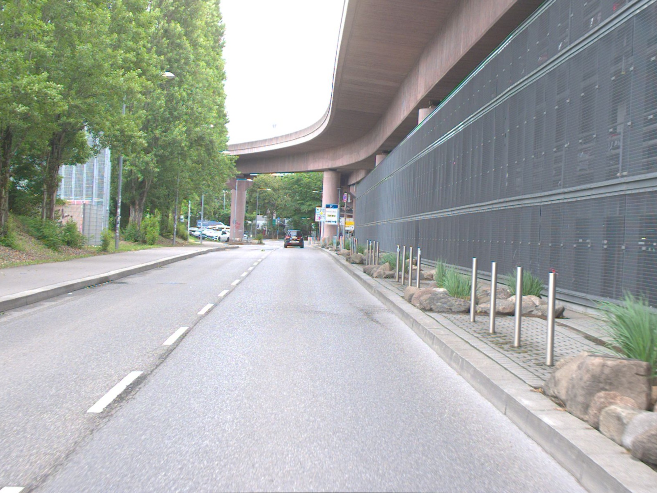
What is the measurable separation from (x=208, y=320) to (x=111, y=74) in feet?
92.2

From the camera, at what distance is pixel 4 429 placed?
10.4m

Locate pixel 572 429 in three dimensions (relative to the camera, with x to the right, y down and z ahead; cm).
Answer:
(166, 123, 957)

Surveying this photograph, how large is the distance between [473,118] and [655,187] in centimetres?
2470

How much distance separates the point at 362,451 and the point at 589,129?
52.7ft

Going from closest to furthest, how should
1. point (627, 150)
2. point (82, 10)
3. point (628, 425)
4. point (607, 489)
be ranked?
point (607, 489)
point (628, 425)
point (627, 150)
point (82, 10)

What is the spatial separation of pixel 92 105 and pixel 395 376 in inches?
1412

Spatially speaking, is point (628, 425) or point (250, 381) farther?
point (250, 381)

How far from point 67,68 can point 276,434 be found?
3978 centimetres

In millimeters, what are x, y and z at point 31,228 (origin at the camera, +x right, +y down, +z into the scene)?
(-12062, -719, 56966)

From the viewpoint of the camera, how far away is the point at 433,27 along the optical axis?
61.5 metres

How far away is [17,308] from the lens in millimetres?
23352

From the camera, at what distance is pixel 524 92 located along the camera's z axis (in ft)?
108

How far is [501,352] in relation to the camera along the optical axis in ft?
49.7

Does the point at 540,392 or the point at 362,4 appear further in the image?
the point at 362,4

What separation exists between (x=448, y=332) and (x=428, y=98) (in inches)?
2158

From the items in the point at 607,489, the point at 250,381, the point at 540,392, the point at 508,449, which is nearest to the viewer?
the point at 607,489

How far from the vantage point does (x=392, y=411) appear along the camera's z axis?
11.6 m

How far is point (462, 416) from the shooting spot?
37.5 feet

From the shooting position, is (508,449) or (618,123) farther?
(618,123)

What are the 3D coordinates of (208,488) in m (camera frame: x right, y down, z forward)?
(-0.70, 1.41, 8.25)

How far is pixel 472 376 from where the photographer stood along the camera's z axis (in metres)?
14.3

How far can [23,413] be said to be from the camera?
11276 millimetres
